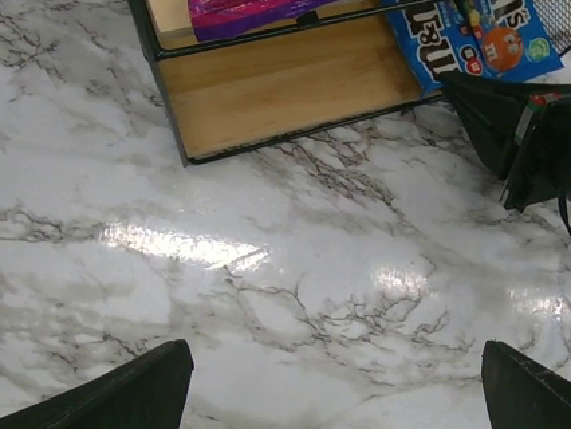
Q: fingertips past the blue packet at (434, 34) after moving the gripper 60 cm forward? Return a boolean.
A: true
Q: In this image, should the gripper shift left or right to widen the gap between itself and the blue packet at (434, 34)?
A: left
